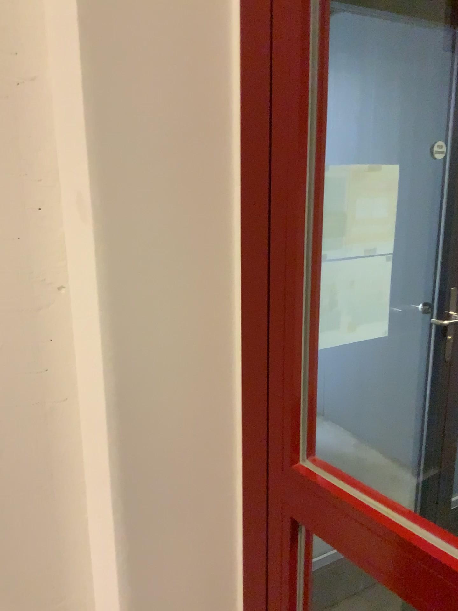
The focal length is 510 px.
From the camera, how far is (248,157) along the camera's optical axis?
802 mm

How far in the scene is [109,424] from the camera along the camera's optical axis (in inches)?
30.3

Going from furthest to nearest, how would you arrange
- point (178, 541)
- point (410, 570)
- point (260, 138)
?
point (178, 541)
point (260, 138)
point (410, 570)

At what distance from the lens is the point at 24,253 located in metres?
0.74

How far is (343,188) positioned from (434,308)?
0.50 metres

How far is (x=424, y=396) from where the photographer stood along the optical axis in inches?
76.4

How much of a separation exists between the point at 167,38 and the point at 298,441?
2.13 feet

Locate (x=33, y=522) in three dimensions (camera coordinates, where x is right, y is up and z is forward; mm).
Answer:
(-318, -366, 827)

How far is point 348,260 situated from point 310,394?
3.10ft

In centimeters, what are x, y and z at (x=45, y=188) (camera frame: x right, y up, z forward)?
(-27, 16, 75)

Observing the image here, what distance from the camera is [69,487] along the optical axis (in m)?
0.85

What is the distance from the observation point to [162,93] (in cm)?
73

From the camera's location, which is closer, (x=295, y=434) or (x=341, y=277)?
(x=295, y=434)

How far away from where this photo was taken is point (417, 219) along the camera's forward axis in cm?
138

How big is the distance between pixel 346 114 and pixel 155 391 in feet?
8.45

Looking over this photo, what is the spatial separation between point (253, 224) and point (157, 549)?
0.57 metres

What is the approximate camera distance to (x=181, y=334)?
822mm

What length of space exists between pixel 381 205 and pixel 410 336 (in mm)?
526

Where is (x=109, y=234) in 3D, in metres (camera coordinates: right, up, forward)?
(-0.17, 0.09, 0.71)

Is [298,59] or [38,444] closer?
[298,59]

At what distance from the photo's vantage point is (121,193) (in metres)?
0.72

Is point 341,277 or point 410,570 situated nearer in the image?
point 410,570

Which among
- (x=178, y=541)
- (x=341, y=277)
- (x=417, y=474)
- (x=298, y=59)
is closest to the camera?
(x=298, y=59)
